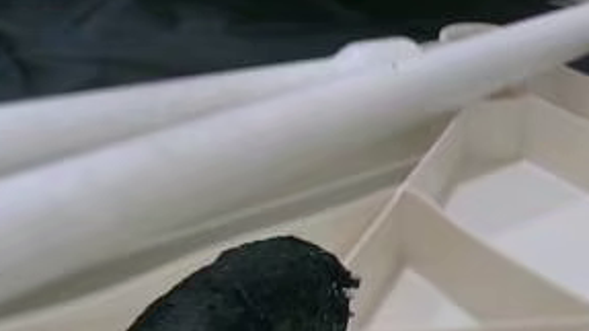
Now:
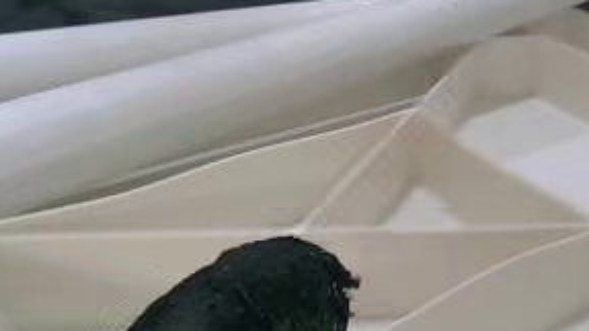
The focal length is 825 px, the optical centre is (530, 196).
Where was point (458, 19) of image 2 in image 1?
[444, 84]
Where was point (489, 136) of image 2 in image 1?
[475, 205]
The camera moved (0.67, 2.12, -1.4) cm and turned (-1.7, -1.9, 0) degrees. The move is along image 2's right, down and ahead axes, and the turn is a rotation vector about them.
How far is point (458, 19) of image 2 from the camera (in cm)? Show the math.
Match in image 1: (444, 84)
Lens distortion: small
With the camera's turn undone = (444, 84) rotated by (1.7, 1.9, 0) degrees = (471, 59)
Disparity in y = 59 − 19 = 40 px
Pixels from centre = 59 − 196 = -137 px
Depth = (focal length × move down − pixels from centre × move ahead) ÷ disparity = (825 × 2.12 − (-137) × (-1.4)) ÷ 40 = (1749 − 191.8) ÷ 40 = 1557.2 ÷ 40 = 38.9 cm
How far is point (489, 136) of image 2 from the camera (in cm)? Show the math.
Match in image 1: (475, 205)
Lens distortion: small
With the camera's turn undone = (475, 205) rotated by (1.7, 1.9, 0) degrees = (502, 181)
Disparity in y = 181 − 136 = 45 px
Pixels from centre = 181 − 196 = -15 px
Depth = (focal length × move down − pixels from centre × move ahead) ÷ disparity = (825 × 2.12 − (-15) × (-1.4)) ÷ 45 = (1749 − 21) ÷ 45 = 1728 ÷ 45 = 38.4 cm
